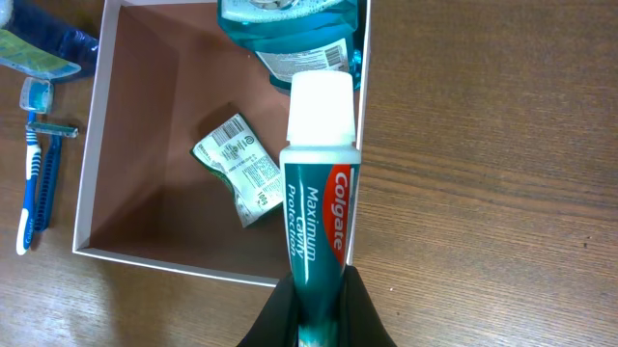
Question: Were the photo printed and hung upside down on a wall, which of the teal bottle at pixel (296, 32) or the cap at pixel (321, 121) would be seen nearer the ceiling?
Answer: The cap

Question: Should the photographer's focus distance for the cap at pixel (321, 121) be set nearer or farther compared with that for the teal bottle at pixel (296, 32)?
Answer: Nearer

Question: Suppose the cap at pixel (321, 121) and the teal bottle at pixel (296, 32) were shifted, keeping their distances from the camera, so it looked straight through both. Which would be at the back, the teal bottle at pixel (296, 32) or the cap at pixel (321, 121)?
Answer: The teal bottle

